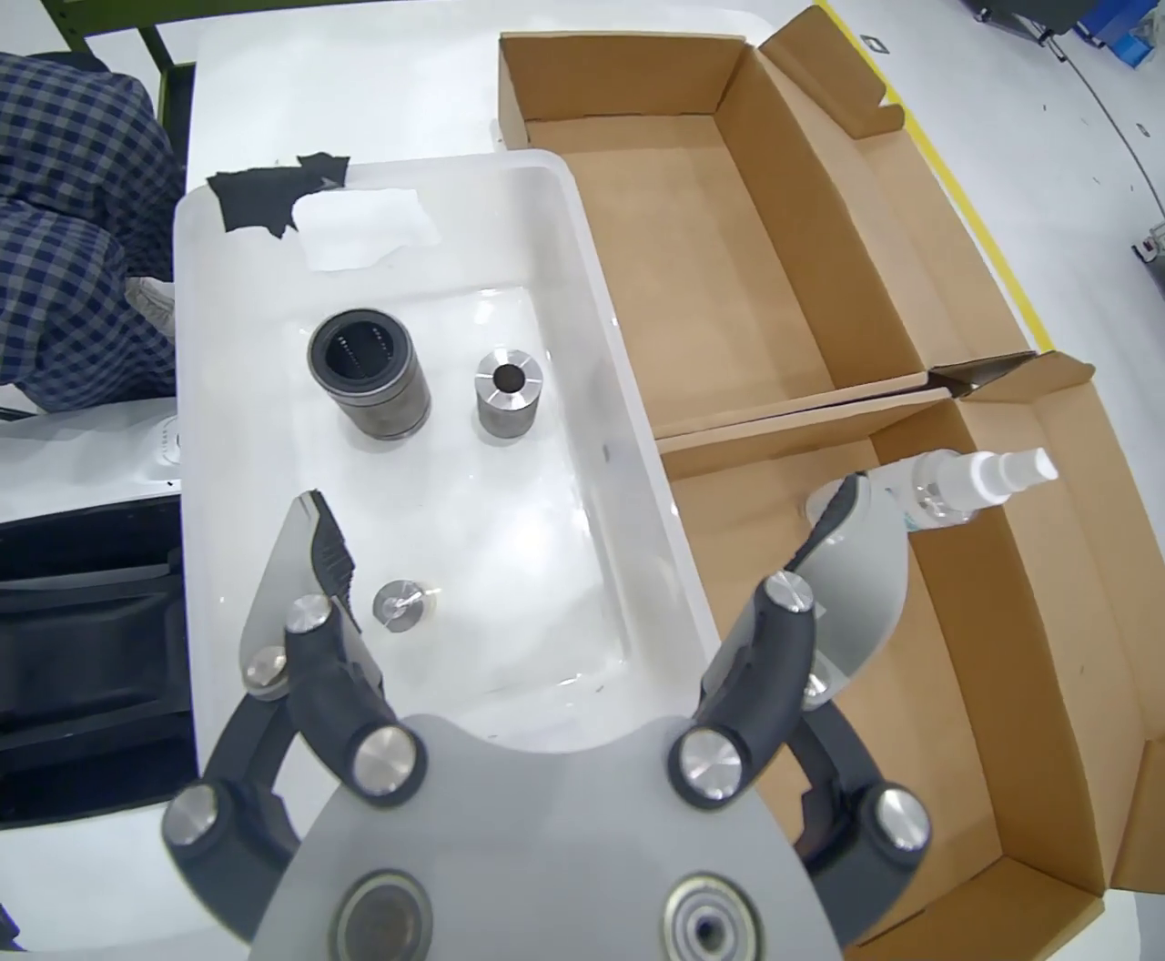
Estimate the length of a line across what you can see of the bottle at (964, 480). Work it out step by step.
Real size ≈ 3.3 cm
Opposite edges: (956, 452), (974, 516)
Size in pixels = √((974 - 956)² + (516 - 452)²) = 66 px
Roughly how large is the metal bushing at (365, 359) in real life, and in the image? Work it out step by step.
Real size ≈ 7.7 cm
Opposite edges: (328, 318), (423, 423)
Size in pixels = √((423 - 328)² + (423 - 318)²) = 142 px
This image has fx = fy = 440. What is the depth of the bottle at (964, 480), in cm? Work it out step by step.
Distance from the camera = focal length × real size / size in pixels = 440 × 3.3 / 66 = 22.0 cm
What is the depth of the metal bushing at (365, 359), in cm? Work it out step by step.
Distance from the camera = focal length × real size / size in pixels = 440 × 7.7 / 142 = 23.9 cm
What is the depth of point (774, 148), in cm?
34.1
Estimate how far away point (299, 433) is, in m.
0.272
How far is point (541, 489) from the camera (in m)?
0.285
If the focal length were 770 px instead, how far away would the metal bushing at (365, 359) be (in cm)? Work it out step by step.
Distance from the camera = focal length × real size / size in pixels = 770 × 7.7 / 142 = 41.8 cm
